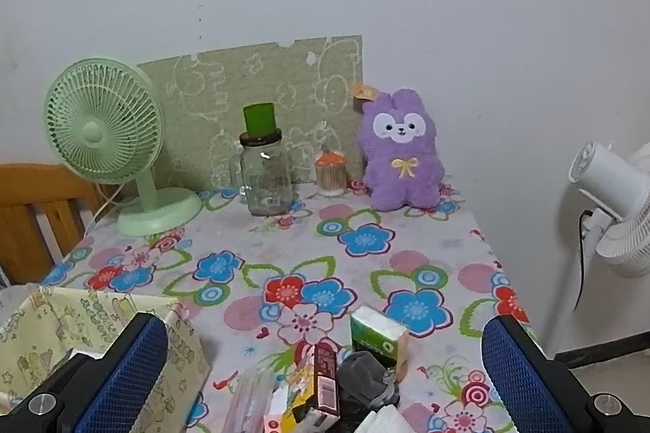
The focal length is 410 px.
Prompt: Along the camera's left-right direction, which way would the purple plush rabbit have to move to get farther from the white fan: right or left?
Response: Left.

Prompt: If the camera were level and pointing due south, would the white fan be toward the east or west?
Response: West.

